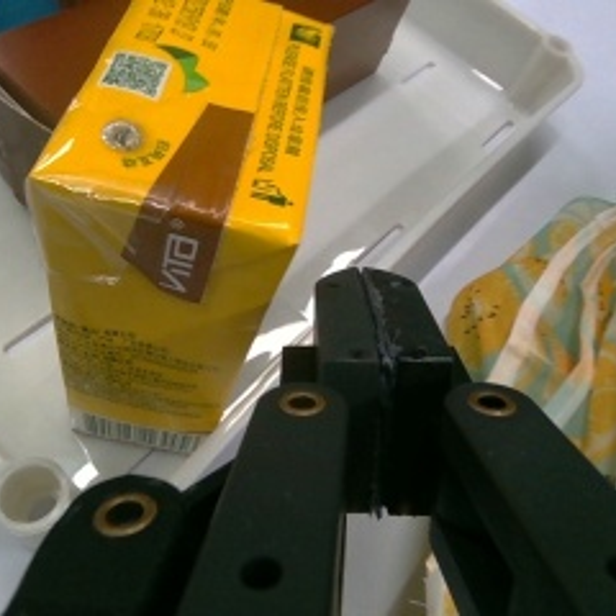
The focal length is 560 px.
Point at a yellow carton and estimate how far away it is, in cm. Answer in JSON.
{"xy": [168, 186], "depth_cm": 8.2}
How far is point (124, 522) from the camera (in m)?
0.058
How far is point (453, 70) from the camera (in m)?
0.313
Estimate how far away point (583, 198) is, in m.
0.270
